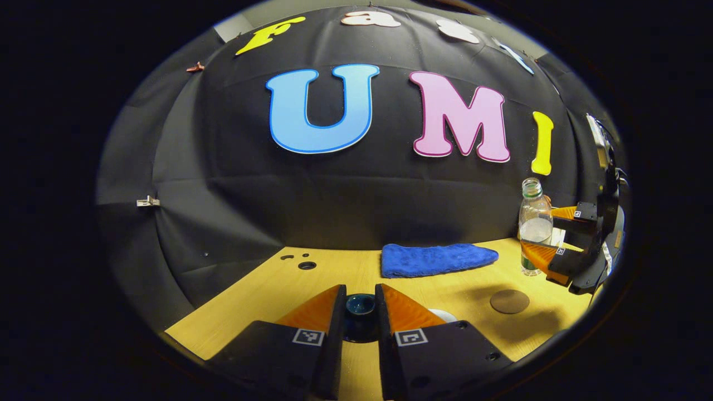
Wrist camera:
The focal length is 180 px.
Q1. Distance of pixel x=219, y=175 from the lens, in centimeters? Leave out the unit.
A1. 46.0

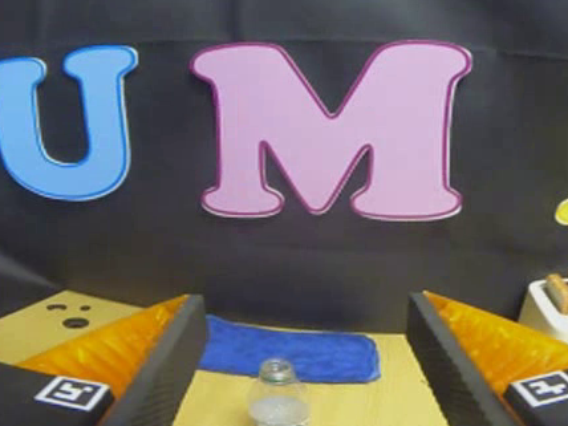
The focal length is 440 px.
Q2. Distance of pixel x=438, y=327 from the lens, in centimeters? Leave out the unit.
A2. 12.4

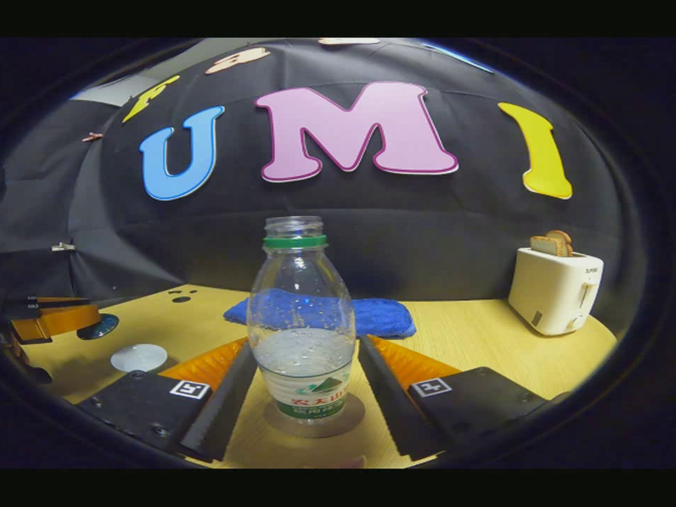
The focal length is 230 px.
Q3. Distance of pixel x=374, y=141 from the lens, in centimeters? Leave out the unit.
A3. 47.0

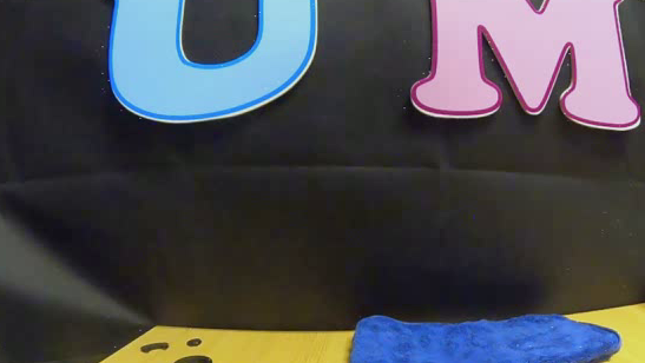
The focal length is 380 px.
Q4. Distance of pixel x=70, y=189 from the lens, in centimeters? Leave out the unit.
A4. 47.7

